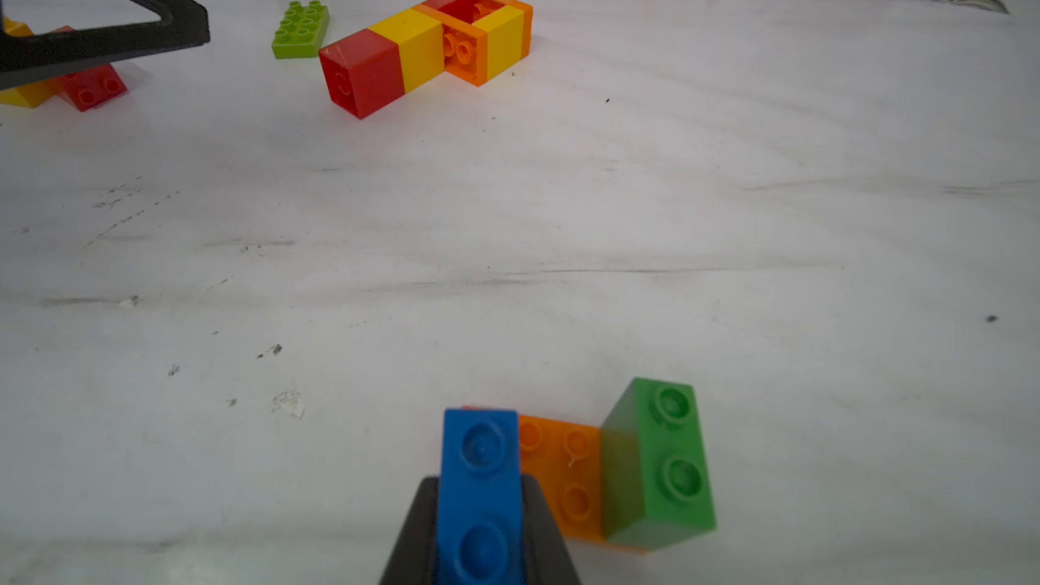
Input: The arm must reach the blue brick at pixel (479, 504), starting from the small green brick at pixel (299, 35); which direction across the image is that, right or left?
Output: right
Input: Of the small green brick at pixel (299, 35) or the blue brick at pixel (479, 504), which one would someone be wrong to call the one on the left in this photo?
Output: the blue brick
Input: With a depth crop keeping only points farther than some threshold, which of the small green brick at pixel (299, 35) or the blue brick at pixel (479, 504) could be kept while the other is removed?
Output: the small green brick
